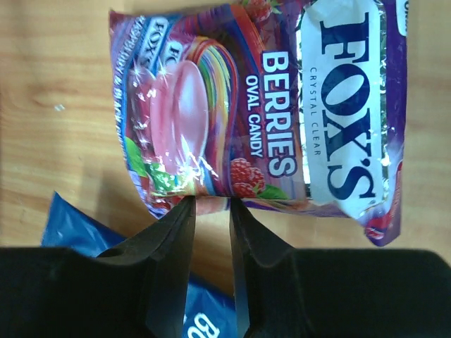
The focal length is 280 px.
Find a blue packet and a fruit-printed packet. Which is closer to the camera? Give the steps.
Blue packet: pixel (210, 316), depth ≈ 16.8 cm
Fruit-printed packet: pixel (266, 103), depth ≈ 11.0 cm
Depths: 11.0 < 16.8
Answer: fruit-printed packet
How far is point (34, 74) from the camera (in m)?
0.20
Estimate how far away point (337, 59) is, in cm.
10.0
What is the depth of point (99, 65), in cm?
18.3
